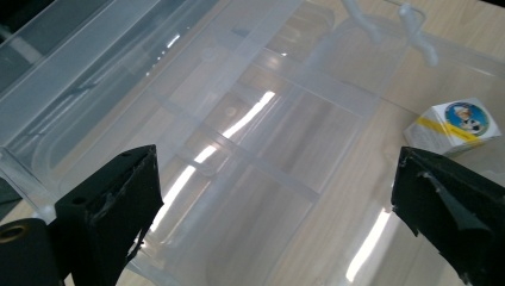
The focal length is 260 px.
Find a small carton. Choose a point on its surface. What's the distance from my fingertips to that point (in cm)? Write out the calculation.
Where the fingertips would meet: pixel (274, 160), depth ≈ 11.4 cm
Small carton: pixel (453, 128), depth ≈ 24.5 cm
Forward = object depth - fingertip depth = 24.5 - 11.4 = 13.1 cm
Right of the fingertips ≈ 18.2 cm
Down from the fingertips ≈ -2.2 cm
Total distance = √(forward² + right² + down²) = √(13.1² + 18.2² + (-2.2)²) = 22.5 cm
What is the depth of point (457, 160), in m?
0.300
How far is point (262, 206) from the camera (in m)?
0.297
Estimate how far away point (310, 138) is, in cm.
32.5
